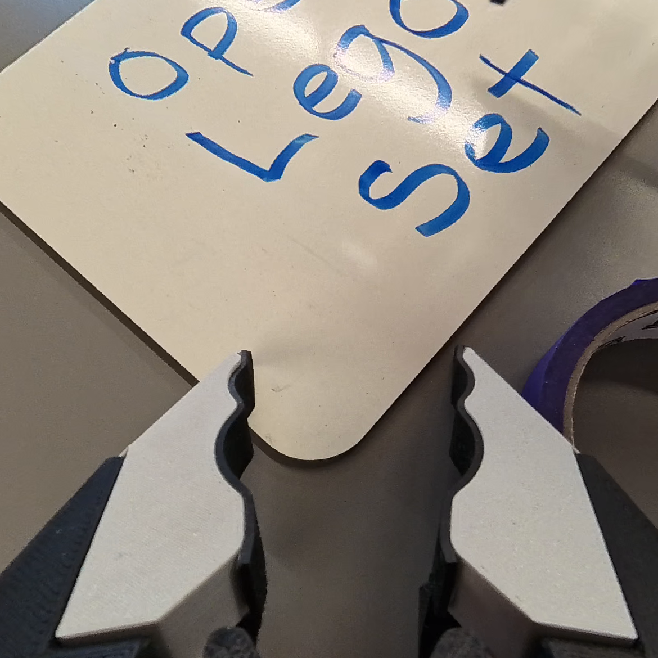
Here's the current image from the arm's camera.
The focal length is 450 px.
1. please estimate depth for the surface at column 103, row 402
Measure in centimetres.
Roughly 15.9 cm.
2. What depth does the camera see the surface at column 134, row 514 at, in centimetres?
Roughly 7.7 cm.
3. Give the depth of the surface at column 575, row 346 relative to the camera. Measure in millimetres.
Roughly 123 mm.
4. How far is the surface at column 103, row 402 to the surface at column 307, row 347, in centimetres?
Roughly 7.3 cm.
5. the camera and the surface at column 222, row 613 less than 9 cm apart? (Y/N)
Y.
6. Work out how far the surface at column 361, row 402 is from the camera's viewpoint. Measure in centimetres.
Roughly 14.8 cm.
